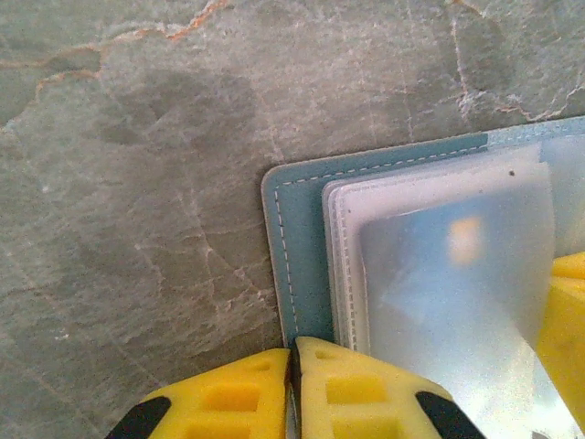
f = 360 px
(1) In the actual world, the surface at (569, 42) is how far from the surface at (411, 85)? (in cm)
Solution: 4.8 cm
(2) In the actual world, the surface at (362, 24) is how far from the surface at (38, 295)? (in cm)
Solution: 9.1 cm
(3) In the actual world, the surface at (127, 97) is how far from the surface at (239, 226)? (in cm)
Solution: 3.5 cm
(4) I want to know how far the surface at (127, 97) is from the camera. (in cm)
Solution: 7.0 cm
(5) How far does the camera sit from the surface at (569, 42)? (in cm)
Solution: 9.5 cm
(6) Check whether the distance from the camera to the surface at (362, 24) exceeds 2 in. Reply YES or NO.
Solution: YES
